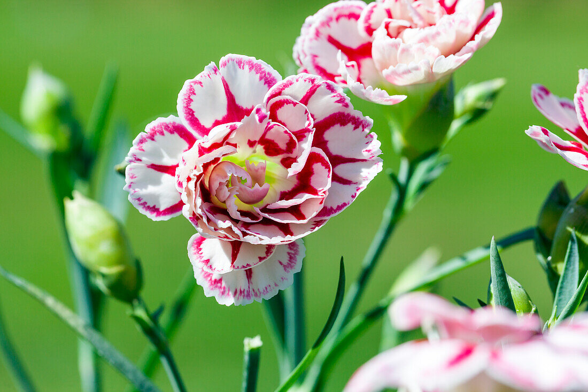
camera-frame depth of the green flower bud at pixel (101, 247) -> 16.9 centimetres
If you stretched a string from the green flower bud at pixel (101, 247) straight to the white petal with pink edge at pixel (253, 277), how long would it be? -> 3.2 centimetres
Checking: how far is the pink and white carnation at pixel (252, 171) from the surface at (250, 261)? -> 1.7 centimetres
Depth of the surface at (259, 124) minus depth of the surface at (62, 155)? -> -7.5 centimetres
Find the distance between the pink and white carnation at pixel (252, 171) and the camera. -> 15.9 centimetres
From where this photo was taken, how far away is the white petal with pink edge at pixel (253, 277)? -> 15.3 centimetres
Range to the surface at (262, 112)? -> 15.3 centimetres
